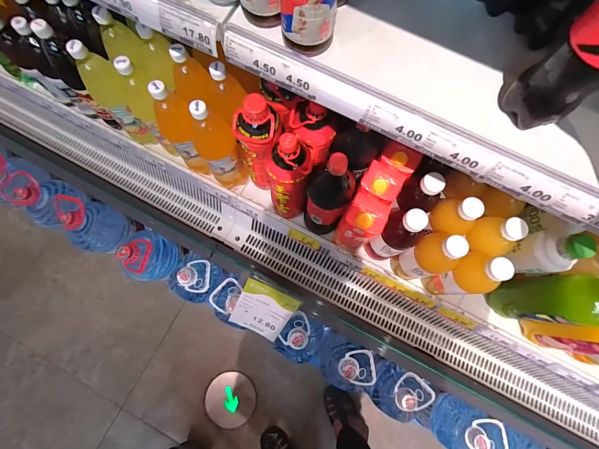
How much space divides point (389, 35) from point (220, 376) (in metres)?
1.082

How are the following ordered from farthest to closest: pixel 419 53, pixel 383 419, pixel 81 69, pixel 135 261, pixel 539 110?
pixel 383 419
pixel 135 261
pixel 81 69
pixel 419 53
pixel 539 110

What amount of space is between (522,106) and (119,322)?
1.272m

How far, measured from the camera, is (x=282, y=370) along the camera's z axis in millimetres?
1022

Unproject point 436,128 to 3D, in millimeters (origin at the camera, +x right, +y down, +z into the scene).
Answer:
(174, -122, 370)

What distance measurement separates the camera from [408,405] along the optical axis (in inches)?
28.85

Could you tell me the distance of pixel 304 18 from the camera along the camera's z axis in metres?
0.327

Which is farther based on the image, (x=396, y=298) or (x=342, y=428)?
(x=342, y=428)

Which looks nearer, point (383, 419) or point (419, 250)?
point (419, 250)

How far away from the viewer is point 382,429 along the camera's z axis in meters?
0.985

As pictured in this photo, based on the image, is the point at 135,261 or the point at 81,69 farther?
the point at 135,261

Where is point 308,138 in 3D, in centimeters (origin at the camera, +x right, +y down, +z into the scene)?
(1.7, -16.5, 55.9)

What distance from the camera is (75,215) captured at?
773 millimetres

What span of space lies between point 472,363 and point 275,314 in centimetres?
56.8

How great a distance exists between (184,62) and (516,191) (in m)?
0.594

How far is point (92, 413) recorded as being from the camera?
0.986m

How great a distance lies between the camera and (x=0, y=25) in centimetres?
58.7

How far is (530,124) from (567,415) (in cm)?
85.2

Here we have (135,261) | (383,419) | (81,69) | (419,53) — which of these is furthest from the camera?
(383,419)

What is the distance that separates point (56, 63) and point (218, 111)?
0.336 meters

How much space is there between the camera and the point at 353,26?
397mm

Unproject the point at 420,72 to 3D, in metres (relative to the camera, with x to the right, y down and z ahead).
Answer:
(0.161, -0.203, 0.388)

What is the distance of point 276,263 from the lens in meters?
0.815
